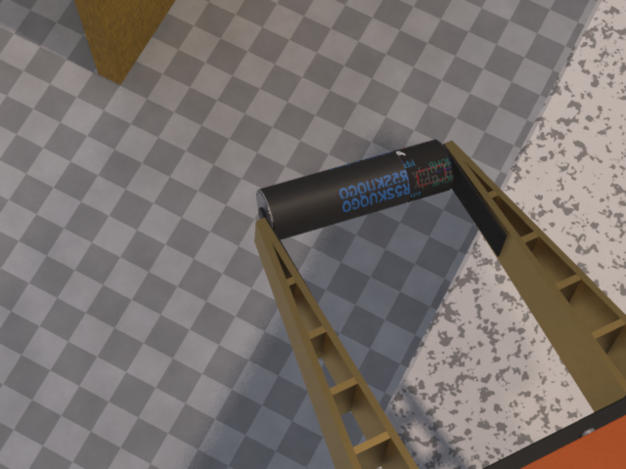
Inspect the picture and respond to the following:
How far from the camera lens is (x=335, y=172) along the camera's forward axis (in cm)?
42.9

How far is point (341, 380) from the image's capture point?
402mm

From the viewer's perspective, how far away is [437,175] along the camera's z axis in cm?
43.4

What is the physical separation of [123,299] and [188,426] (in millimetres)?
166

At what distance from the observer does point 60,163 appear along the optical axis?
1522mm

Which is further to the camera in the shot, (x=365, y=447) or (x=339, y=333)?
(x=339, y=333)

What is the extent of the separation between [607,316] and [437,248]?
1.078 metres

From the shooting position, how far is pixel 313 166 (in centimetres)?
152.2

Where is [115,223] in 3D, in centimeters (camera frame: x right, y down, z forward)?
(-22.9, -1.3, 149.6)

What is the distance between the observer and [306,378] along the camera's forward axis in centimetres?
40.4

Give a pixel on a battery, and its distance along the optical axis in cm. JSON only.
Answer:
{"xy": [356, 189], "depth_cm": 42.7}

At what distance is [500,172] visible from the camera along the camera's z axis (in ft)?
4.989

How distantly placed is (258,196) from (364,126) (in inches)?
44.13

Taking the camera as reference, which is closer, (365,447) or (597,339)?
(365,447)

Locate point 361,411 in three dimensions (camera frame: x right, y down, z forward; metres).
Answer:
(0.015, 0.055, 0.396)

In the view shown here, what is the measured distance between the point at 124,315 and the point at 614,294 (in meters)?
0.963

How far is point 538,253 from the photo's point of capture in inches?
16.79
